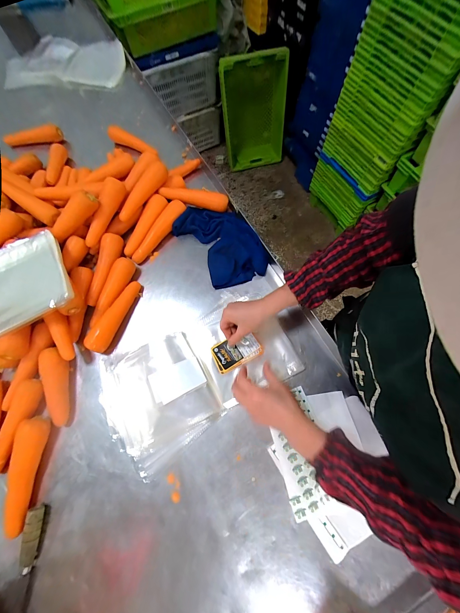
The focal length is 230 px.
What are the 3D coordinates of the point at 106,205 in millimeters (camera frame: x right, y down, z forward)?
(-305, -251, 595)

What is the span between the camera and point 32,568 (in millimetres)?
417

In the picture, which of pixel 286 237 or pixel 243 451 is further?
pixel 286 237

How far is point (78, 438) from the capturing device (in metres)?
0.495

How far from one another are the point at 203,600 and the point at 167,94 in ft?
9.108

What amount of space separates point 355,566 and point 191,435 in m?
0.371

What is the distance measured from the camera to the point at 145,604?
397 millimetres

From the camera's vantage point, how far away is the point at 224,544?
42.0cm

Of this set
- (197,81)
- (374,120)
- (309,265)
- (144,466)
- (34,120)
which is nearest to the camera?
(309,265)

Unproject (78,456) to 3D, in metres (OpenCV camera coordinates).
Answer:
(-0.314, 0.312, 0.481)

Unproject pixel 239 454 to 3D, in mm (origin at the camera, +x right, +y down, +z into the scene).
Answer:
(22, 306, 469)

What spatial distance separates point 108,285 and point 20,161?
567 mm

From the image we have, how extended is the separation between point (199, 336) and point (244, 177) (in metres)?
2.182

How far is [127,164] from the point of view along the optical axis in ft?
2.208

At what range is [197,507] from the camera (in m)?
0.442

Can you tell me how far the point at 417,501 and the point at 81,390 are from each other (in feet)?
2.076

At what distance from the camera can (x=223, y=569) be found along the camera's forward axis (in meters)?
0.407

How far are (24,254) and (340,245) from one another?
68.1 centimetres

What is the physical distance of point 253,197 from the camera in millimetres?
2108

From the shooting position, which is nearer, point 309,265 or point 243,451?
point 309,265

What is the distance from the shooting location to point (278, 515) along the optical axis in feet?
1.401

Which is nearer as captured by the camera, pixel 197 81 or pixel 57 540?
pixel 57 540

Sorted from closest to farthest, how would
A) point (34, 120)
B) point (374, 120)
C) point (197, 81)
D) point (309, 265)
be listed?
point (309, 265) < point (34, 120) < point (374, 120) < point (197, 81)
